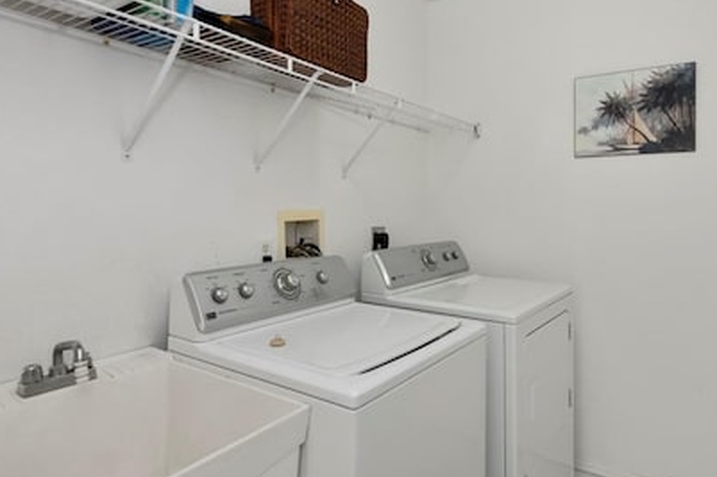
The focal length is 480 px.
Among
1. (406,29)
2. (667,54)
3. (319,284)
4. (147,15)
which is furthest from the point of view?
(406,29)

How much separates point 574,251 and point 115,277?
1.98 metres

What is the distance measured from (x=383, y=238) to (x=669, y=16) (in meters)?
1.62

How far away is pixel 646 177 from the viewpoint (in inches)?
84.1

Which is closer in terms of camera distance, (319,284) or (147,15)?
(147,15)

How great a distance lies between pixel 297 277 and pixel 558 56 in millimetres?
1723

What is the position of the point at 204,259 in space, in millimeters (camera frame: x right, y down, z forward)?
(-508, 69, 1634)

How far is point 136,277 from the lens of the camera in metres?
1.46

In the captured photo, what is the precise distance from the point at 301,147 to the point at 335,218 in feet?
1.18

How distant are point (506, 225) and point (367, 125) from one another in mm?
902

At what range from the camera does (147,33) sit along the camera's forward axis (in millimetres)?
1311

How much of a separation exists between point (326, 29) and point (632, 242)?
5.44 feet

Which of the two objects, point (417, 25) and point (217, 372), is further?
point (417, 25)

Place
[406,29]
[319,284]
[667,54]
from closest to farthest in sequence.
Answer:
[319,284], [667,54], [406,29]

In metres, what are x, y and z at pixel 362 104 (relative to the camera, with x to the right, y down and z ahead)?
(0.02, -0.61, 2.18)

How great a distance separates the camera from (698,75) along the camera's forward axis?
2.01 meters

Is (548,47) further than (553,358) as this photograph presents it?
Yes

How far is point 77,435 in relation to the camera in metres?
1.19

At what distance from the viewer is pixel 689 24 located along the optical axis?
79.8 inches

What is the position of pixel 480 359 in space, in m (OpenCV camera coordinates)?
(0.38, 0.37, 1.50)

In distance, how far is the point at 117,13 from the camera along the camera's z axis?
109cm

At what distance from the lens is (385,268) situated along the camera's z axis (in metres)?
1.93

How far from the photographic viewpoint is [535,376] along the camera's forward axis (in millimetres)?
1736
